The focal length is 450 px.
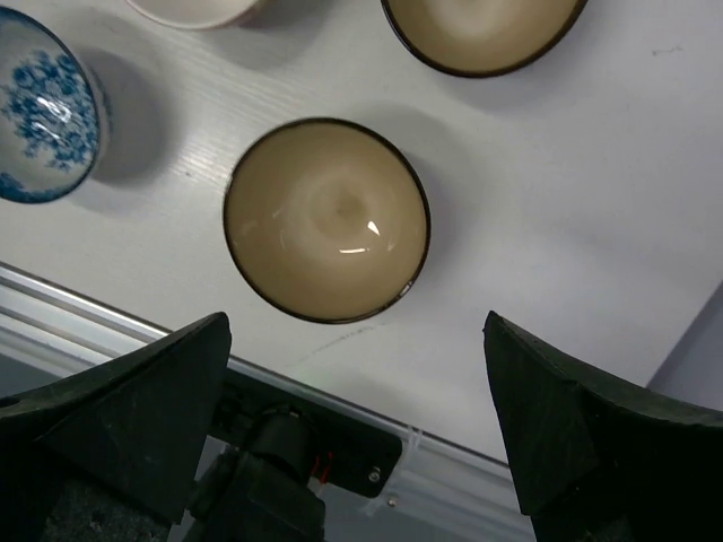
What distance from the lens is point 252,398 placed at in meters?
0.39

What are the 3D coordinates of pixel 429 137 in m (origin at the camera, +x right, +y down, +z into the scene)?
(0.041, -0.092, 0.310)

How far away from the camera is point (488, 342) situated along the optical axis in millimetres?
141

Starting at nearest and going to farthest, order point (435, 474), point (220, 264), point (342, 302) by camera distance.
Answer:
point (342, 302)
point (220, 264)
point (435, 474)

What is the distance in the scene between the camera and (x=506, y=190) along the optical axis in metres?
0.32

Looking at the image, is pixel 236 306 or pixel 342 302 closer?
pixel 342 302

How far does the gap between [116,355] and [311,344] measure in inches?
7.11

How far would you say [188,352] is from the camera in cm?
11.5

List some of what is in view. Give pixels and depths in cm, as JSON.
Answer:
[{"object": "neighbour bowl", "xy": [486, 27], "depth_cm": 27.6}, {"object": "tan bowl", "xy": [329, 220], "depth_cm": 33.0}]

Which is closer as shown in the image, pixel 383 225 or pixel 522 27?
pixel 522 27

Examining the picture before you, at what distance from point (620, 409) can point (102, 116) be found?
1.067 ft

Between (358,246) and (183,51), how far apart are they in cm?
18.4

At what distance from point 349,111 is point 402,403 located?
24.2 centimetres

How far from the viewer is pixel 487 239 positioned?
0.33 m

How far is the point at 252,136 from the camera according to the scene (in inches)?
12.70

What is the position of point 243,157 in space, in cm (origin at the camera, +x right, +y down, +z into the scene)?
(-7.5, -6.6, 26.2)

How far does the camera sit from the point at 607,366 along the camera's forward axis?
0.35 meters

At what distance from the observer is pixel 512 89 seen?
11.58 inches
